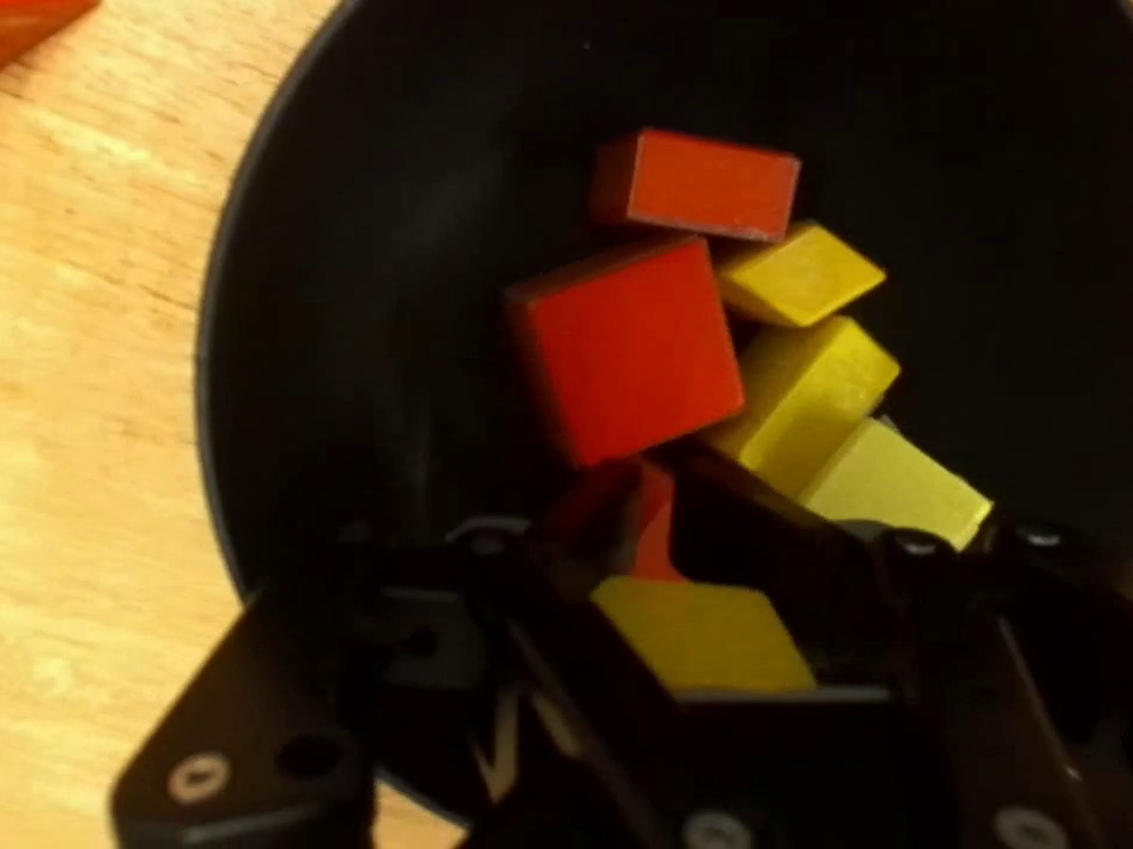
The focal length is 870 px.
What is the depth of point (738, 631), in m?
0.101
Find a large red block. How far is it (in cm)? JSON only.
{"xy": [628, 347], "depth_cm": 16.0}
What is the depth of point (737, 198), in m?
0.160
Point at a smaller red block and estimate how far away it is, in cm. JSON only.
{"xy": [712, 188], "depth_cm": 15.9}
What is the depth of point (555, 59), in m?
0.160
